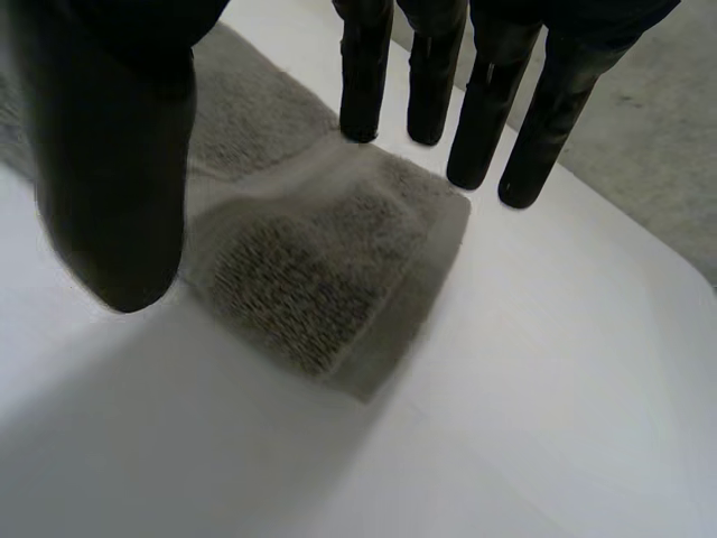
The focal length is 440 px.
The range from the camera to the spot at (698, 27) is 49.3 centimetres.
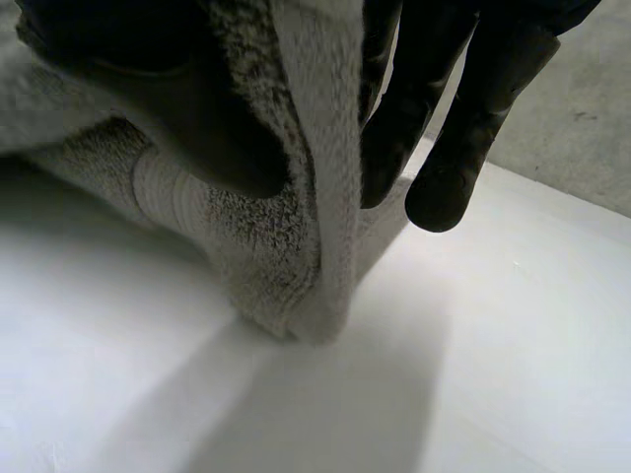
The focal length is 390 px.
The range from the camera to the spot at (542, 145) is 58.3 centimetres.
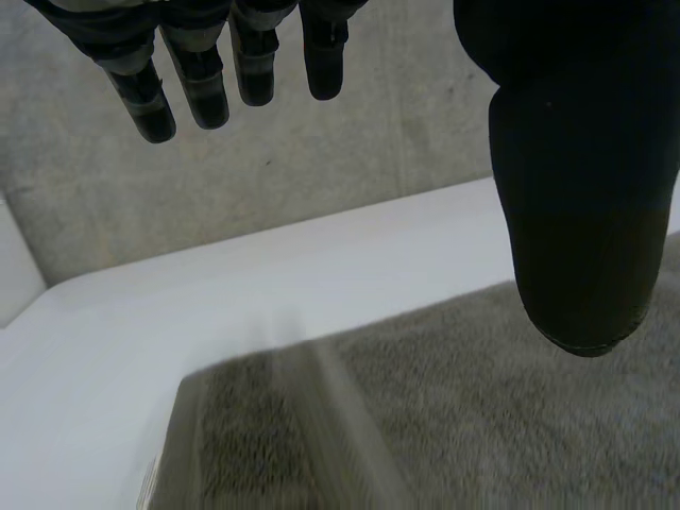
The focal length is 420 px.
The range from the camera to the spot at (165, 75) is 56.6 centimetres.
